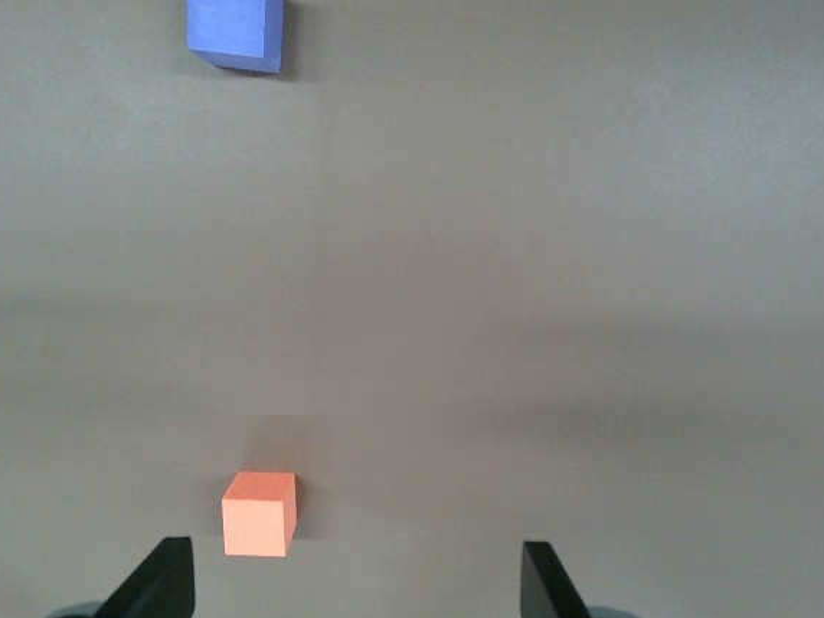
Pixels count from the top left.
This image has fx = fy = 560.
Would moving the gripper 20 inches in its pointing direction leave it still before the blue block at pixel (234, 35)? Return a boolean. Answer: false
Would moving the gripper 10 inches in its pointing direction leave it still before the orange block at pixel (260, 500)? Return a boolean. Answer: true
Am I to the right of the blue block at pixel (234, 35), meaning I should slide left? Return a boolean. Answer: true
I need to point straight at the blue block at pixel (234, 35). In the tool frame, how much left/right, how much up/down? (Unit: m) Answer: left: 0.114 metres and up: 0.268 metres
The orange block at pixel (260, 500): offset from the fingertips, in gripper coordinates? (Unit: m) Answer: left: 0.121 metres, down: 0.131 metres and forward: 0.365 metres
